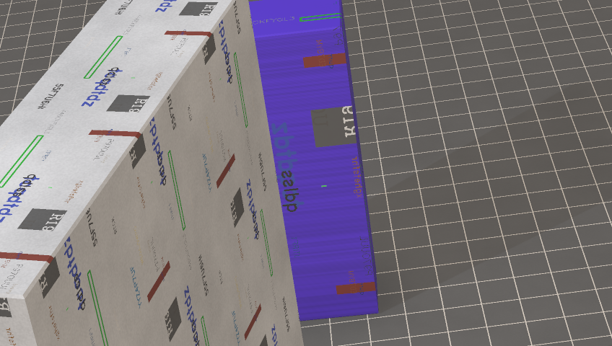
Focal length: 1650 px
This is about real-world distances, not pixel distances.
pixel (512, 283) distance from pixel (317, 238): 11.3cm.
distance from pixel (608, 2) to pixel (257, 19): 42.3cm.
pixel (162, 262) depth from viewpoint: 54.9cm.
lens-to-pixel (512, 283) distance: 89.0cm.
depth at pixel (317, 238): 85.7cm.
